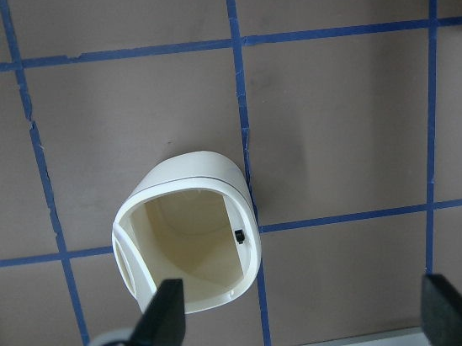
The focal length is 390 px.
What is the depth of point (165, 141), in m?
0.463
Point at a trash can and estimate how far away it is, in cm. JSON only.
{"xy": [186, 226], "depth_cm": 48.4}
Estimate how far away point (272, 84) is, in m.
0.458
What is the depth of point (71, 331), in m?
0.512
